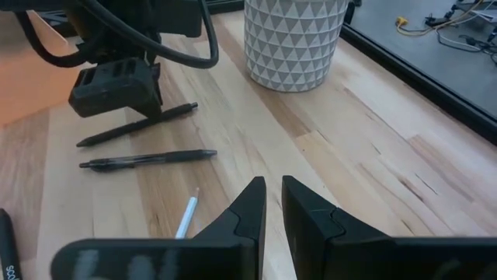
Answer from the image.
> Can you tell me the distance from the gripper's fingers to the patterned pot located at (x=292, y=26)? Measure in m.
0.239 m
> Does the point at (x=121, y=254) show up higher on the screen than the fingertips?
no
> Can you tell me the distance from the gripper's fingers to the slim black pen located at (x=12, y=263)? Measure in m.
0.231 m
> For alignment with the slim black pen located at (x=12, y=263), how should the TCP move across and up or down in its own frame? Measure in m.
0.198 m to the left; 0.105 m down
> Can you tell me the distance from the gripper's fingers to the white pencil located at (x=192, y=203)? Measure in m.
0.151 m
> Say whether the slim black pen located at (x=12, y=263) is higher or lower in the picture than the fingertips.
lower
